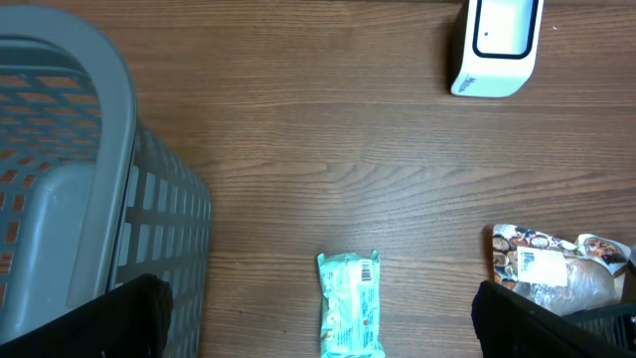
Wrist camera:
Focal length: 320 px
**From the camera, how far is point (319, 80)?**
46.2 centimetres

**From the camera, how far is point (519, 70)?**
39.6 centimetres

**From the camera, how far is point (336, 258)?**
40.8 centimetres

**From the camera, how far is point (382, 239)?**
42.1 centimetres

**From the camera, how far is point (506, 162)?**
43.7 centimetres

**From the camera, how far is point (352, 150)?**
44.3 centimetres

